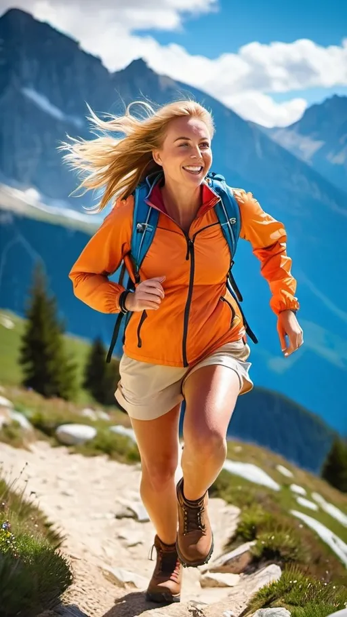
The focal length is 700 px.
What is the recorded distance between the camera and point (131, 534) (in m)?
7.24

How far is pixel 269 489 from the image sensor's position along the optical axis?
976 cm

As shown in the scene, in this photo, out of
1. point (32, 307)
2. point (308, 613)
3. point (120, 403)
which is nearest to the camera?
point (308, 613)

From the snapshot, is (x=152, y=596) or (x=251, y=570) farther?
(x=251, y=570)

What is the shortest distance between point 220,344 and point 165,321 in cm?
37

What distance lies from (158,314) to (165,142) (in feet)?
3.44

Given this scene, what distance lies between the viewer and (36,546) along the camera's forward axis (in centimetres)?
447

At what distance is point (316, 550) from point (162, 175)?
433 centimetres

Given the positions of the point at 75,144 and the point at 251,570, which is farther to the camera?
the point at 251,570

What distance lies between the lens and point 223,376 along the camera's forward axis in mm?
4055

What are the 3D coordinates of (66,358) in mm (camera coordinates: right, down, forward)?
(-7156, 3340, 46812)

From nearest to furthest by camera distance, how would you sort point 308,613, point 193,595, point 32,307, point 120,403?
point 308,613 < point 120,403 < point 193,595 < point 32,307

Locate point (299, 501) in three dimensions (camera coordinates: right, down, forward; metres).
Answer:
(1.82, 2.79, 10.09)

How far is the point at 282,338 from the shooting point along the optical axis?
429cm

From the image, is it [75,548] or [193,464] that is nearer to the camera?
[193,464]

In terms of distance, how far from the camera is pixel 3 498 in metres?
5.82

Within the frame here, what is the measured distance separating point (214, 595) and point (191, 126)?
3531mm

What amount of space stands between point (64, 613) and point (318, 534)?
443 cm

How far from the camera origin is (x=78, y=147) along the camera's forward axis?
4.80m

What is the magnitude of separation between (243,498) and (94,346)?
41621 mm

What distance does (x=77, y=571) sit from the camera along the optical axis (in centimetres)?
507

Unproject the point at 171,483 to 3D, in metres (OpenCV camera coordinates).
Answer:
(-0.02, 1.13, 4.54)

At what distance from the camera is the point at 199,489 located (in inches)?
159
